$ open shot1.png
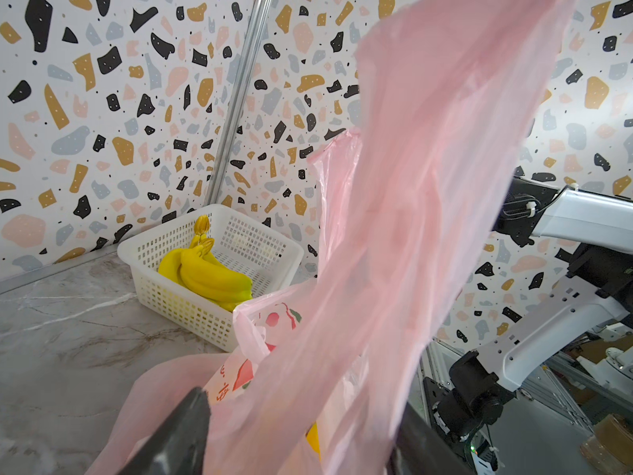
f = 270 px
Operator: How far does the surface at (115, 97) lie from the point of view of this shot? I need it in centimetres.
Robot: About 44.2 cm
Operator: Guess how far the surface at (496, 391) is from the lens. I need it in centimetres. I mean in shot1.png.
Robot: About 47.3 cm
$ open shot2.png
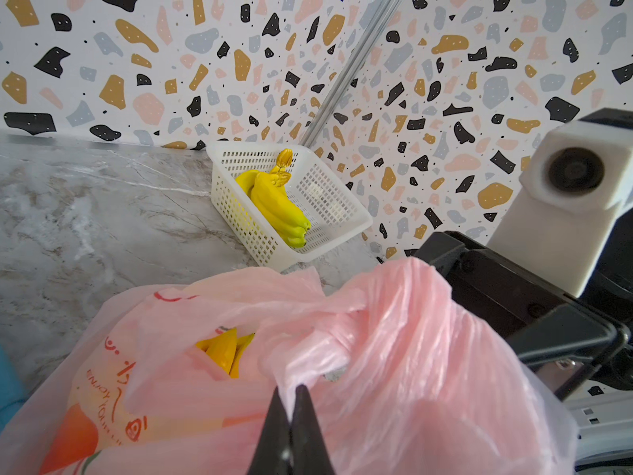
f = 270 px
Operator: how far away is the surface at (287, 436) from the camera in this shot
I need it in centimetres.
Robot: About 6.8 cm
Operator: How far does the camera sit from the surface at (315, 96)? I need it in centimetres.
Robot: About 78.3 cm
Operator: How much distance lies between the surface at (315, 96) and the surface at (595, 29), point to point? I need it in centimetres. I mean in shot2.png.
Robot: About 56.7 cm
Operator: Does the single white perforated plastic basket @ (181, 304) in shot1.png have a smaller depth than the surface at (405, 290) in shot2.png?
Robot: Nope
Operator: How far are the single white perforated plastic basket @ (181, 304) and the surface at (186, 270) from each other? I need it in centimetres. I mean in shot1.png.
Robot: About 7.2 cm
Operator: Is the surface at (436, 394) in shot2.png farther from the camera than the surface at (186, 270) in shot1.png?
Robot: Nope
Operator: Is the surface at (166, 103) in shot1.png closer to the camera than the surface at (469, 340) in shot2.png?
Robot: Nope
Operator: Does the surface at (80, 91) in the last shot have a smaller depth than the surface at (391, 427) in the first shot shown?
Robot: Nope
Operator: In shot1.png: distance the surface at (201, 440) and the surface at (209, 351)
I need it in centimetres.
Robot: About 39.2 cm
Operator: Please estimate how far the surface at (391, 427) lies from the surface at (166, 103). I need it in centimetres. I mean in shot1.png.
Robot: About 66.5 cm
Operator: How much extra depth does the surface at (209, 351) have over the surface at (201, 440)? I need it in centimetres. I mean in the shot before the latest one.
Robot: About 34.5 cm
